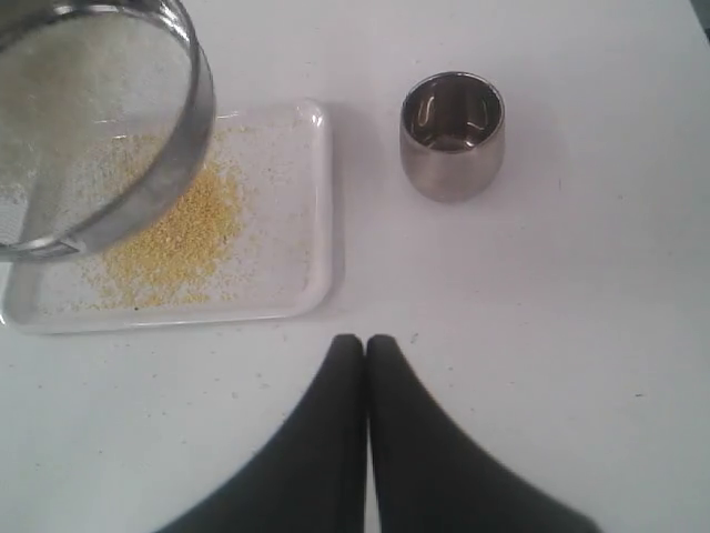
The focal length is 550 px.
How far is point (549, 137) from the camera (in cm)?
44.3
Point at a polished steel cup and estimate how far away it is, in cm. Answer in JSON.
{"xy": [452, 124], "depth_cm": 42.1}
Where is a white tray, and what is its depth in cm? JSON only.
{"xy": [280, 263], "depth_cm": 42.7}
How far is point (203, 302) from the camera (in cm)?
42.1
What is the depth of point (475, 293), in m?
0.39
